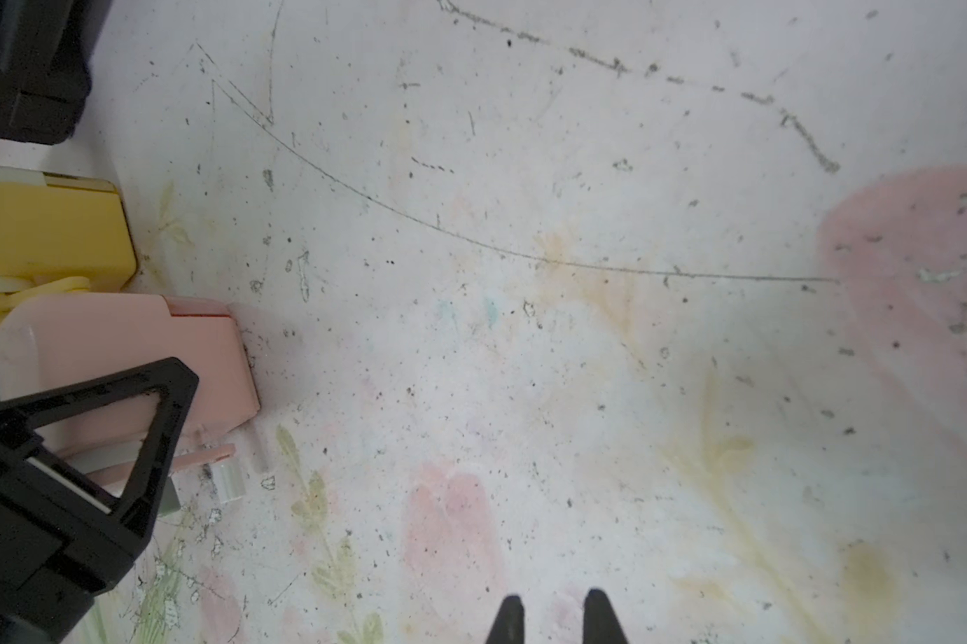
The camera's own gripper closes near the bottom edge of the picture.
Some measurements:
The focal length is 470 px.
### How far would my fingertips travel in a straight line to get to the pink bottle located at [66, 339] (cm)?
roughly 23 cm

